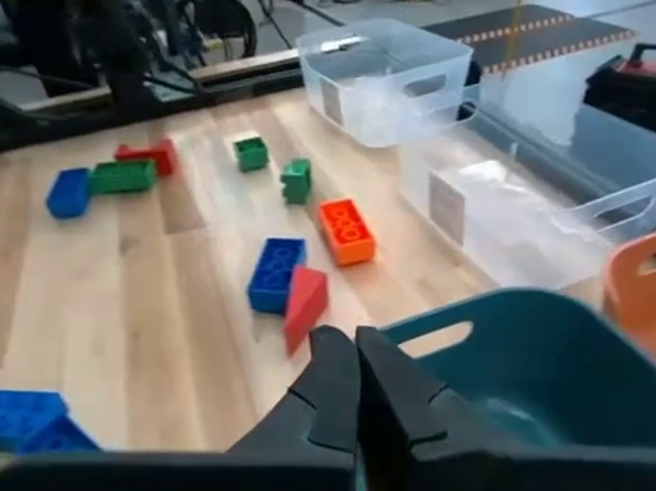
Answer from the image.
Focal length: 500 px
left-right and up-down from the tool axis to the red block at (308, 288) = Left 0.7 cm / down 7.8 cm.
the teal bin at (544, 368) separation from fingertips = 20.5 cm.
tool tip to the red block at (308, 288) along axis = 22.4 cm.
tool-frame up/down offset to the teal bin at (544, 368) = Down 9.0 cm.
